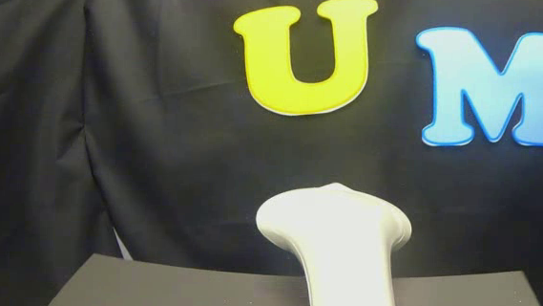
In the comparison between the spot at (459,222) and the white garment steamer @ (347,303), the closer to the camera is the white garment steamer @ (347,303).
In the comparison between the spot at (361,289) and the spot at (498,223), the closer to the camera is the spot at (361,289).
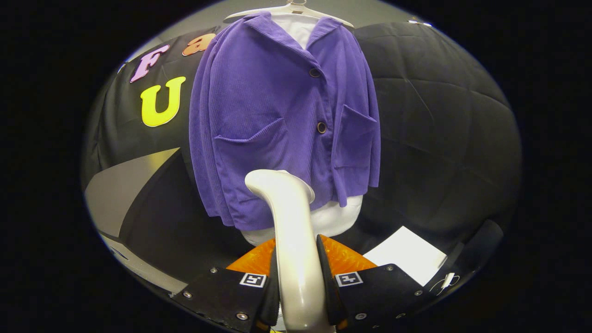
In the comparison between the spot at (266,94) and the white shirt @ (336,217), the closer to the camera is the spot at (266,94).
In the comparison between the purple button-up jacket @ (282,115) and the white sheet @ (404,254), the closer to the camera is the purple button-up jacket.
